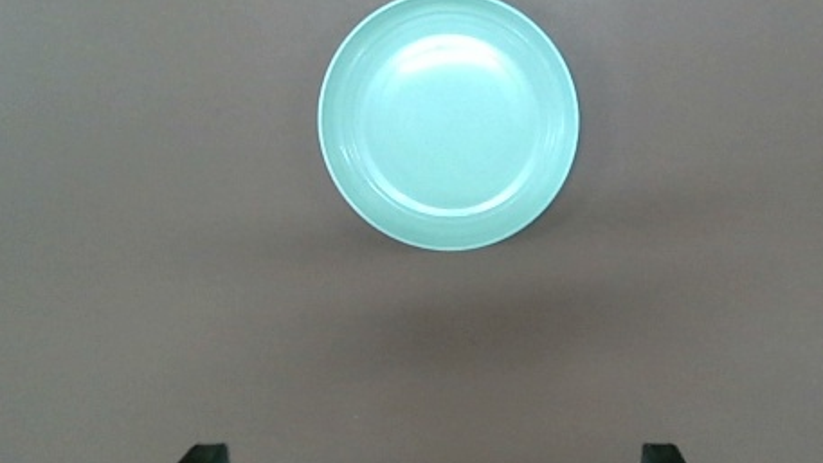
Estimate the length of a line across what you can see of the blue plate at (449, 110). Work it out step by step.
Actual span ≈ 19.6 cm
Edges: (319, 120), (577, 120)
Span in the image = 577 - 319 = 258 px
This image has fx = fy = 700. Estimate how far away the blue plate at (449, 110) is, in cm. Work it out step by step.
Depth = focal length · actual span / span in the image = 700 · 19.6 / 258 = 53.2 cm
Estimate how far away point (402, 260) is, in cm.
57.2
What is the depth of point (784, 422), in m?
0.59
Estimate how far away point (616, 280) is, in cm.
57.4
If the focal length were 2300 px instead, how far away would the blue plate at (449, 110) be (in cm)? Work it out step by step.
Depth = focal length · actual span / span in the image = 2300 · 19.6 / 258 = 174.7 cm
